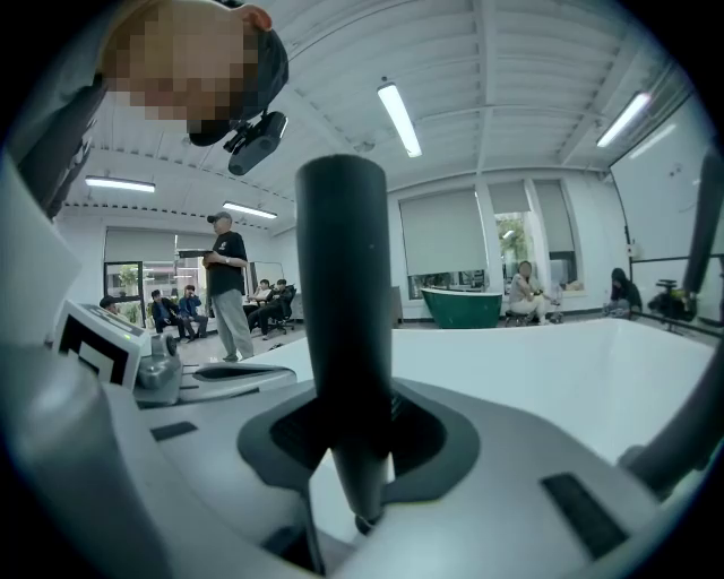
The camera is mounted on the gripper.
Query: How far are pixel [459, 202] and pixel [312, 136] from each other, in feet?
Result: 8.6
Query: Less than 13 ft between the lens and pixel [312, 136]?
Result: yes
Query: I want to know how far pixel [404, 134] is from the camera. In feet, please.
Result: 4.9
